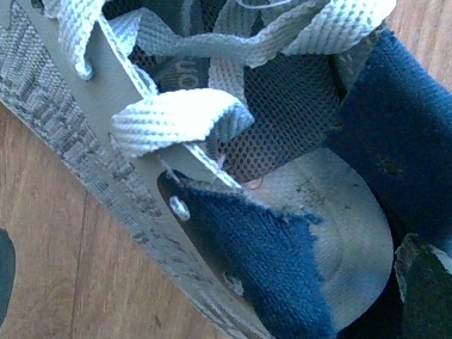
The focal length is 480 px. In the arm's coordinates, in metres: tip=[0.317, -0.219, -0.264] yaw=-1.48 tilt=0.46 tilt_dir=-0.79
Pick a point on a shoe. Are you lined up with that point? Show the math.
Shoe: pixel (329, 165)
Spot straight below the gripper: (201, 246)
Offset right in the image ≈ 0.063 m
Offset up in the image ≈ 0.003 m
Image right, in the arm's axes = (cos(yaw), sin(yaw)) = (cos(-1.48), sin(-1.48)) = (0.091, -0.996)
Image up, in the arm's axes = (-sin(yaw), cos(yaw)) = (0.996, 0.091)
Move = offset right · image right + offset up · image up = 0.063 · (0.091, -0.996) + 0.003 · (0.996, 0.091) = (0.009, -0.062) m
New position = tip + move = (0.317, -0.219) + (0.009, -0.062) = (0.326, -0.281) m
Distance to move = √(0.009² + (-0.062)²) = 0.063 m
Lined up (within 0.02 m)? 0.063 ≥ 0.02, so no
